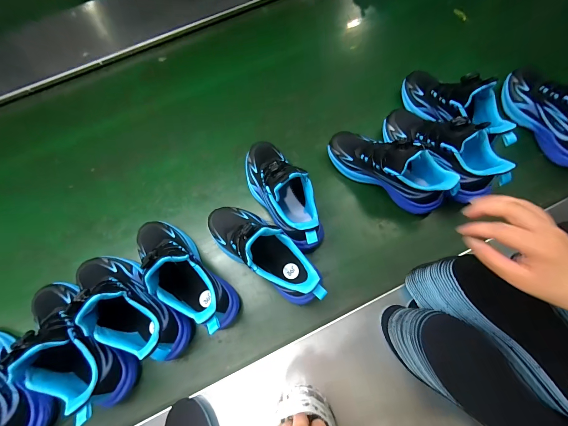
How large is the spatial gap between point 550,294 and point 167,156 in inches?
25.18

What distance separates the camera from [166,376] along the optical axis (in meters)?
0.46

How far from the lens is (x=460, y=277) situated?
1.146ft

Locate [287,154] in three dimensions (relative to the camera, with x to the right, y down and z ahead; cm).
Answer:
(0.8, -12.8, 60.0)

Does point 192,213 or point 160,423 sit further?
point 192,213

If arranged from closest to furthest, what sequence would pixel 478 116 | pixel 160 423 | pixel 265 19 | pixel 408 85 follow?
pixel 160 423
pixel 478 116
pixel 408 85
pixel 265 19

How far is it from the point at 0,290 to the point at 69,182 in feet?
0.80

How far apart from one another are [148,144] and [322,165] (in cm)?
39.3

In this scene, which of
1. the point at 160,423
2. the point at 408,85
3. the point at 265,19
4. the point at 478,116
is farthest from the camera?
the point at 265,19

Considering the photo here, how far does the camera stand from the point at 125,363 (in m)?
0.44

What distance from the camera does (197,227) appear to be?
54.8cm

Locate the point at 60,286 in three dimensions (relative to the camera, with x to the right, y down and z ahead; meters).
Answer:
(-0.395, 0.130, 0.484)

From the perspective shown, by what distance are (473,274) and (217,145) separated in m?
0.51

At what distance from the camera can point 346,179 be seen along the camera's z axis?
22.49 inches

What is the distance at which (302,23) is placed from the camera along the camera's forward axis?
31.67 inches

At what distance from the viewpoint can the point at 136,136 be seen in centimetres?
63.2

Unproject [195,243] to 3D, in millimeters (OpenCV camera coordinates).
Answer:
(-171, 60, 528)

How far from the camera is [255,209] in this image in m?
0.56

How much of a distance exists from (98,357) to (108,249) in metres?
0.21

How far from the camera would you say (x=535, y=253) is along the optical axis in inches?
9.74

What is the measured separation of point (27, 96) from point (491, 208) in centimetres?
100.7

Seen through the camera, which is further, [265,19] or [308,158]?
[265,19]

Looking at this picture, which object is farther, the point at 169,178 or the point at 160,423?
the point at 169,178
